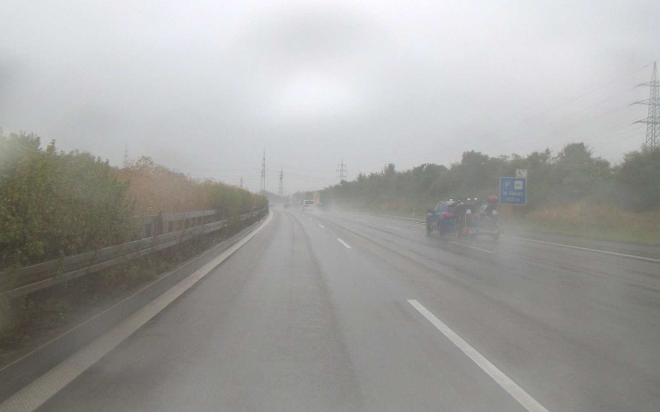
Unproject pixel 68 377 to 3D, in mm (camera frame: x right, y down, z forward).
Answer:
(-2285, 1433, 5720)

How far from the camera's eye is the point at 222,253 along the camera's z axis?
19.0 m

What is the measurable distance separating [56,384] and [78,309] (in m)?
2.85

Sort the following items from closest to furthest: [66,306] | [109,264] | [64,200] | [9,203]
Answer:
[9,203]
[64,200]
[66,306]
[109,264]

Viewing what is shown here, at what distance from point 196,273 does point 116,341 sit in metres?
6.62

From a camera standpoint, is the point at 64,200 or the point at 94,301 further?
the point at 94,301

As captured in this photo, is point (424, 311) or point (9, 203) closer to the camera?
point (9, 203)

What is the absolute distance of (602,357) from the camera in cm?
663

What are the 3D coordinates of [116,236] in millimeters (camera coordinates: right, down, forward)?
(-3400, 459, 10380)

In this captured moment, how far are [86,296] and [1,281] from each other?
2879 mm

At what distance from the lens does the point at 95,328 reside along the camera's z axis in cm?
769

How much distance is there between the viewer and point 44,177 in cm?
730

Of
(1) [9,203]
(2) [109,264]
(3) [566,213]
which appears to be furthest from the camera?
(3) [566,213]

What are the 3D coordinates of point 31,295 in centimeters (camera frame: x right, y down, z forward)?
(-326, 94, 713)

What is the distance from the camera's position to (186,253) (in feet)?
55.8

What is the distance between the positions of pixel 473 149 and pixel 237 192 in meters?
23.8

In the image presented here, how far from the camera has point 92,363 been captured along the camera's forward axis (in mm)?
6203

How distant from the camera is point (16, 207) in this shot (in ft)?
22.4

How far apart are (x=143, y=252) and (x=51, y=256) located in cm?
384

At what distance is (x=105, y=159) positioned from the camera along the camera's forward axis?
10472 mm

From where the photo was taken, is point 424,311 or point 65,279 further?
point 424,311

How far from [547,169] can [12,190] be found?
153ft

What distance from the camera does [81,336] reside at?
23.5 ft
